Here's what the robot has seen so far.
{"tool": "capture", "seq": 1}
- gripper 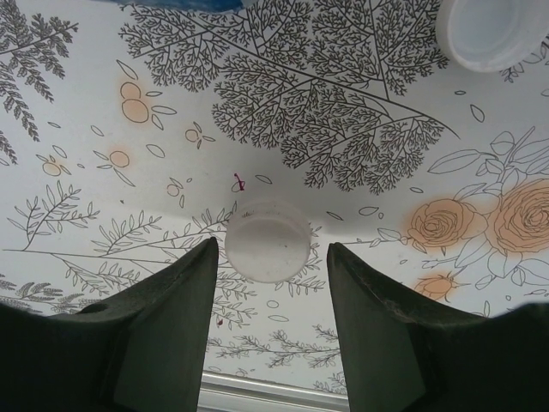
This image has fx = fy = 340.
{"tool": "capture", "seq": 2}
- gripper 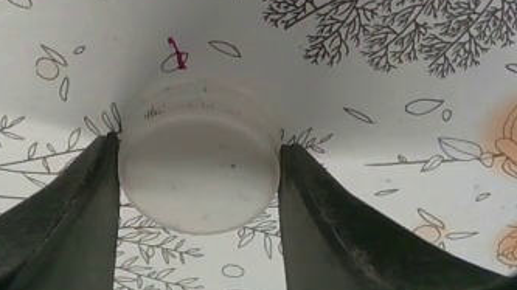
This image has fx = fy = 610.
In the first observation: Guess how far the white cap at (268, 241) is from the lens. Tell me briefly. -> Somewhere near 15.0 centimetres.
